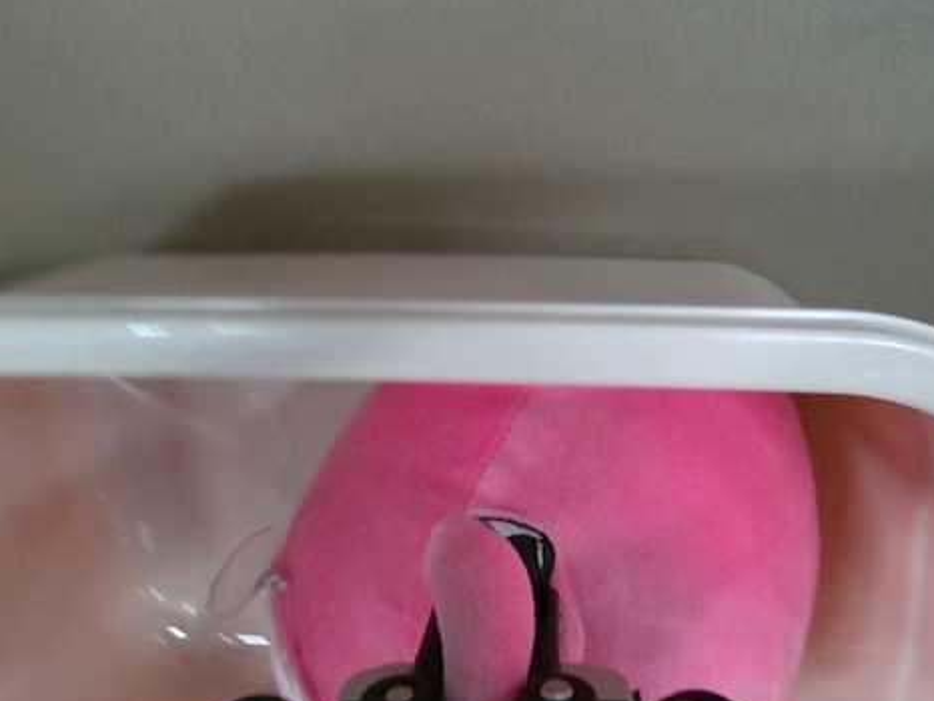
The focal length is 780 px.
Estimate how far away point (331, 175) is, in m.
0.27
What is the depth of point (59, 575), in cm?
29.8
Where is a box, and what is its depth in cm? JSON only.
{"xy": [123, 415], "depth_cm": 30.0}
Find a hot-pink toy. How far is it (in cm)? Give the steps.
Pixel: (670, 495)
Edges: (275, 604), (810, 604)
Span in the image = 810 - 275 = 535 px
Actual span ≈ 13.3 cm
Distance from the camera = focal length · actual span / span in the image = 780 · 13.3 / 535 = 19.4 cm
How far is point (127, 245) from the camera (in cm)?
28.0
